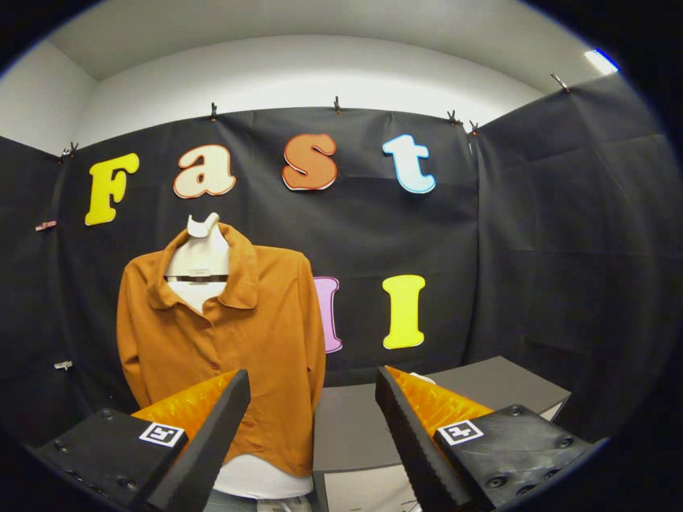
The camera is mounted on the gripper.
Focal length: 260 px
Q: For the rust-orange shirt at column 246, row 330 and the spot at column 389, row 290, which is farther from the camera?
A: the spot at column 389, row 290
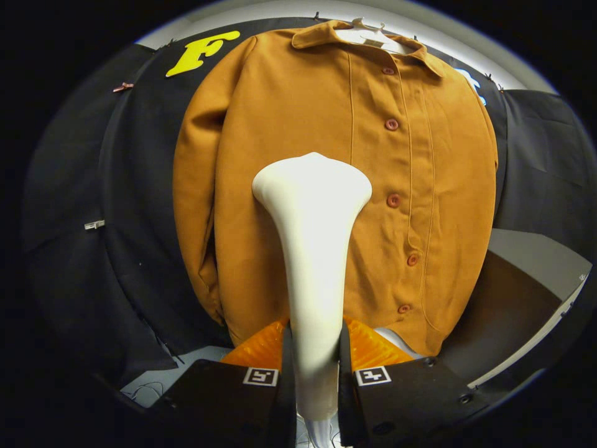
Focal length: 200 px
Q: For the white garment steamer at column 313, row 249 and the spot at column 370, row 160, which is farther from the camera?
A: the spot at column 370, row 160
